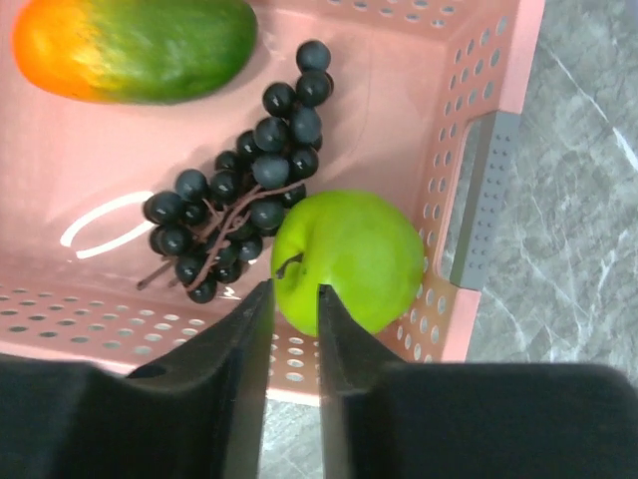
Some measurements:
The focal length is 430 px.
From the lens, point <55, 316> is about 0.22 meters away.
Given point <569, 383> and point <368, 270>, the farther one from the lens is point <368, 270>.
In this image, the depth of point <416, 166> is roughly 0.27 meters.
